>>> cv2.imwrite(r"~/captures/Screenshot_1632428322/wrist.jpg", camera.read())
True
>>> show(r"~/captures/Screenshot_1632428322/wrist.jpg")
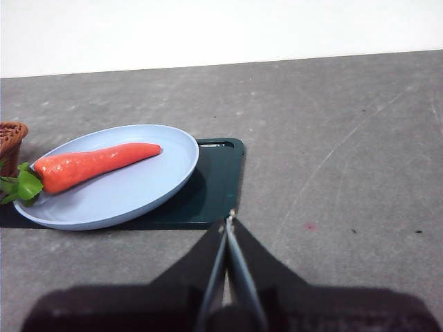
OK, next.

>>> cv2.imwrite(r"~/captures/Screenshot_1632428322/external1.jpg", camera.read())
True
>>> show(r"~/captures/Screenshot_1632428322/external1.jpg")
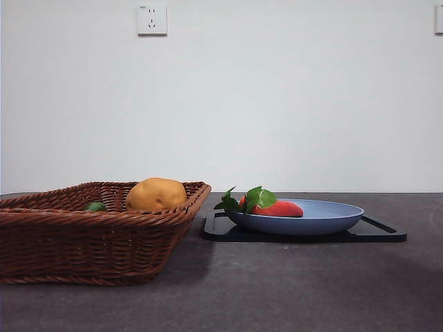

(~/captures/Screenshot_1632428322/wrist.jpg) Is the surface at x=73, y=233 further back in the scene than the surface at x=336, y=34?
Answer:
No.
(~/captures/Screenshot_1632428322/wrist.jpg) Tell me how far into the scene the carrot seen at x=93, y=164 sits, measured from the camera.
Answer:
I'd estimate 0.355 meters.
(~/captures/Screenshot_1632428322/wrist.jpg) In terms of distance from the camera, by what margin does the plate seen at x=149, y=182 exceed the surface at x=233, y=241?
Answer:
0.251 meters, approximately.
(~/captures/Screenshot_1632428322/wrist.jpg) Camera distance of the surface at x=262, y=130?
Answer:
I'd estimate 0.448 meters.
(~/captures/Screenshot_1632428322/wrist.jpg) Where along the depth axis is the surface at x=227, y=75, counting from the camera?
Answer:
I'd estimate 0.667 meters.
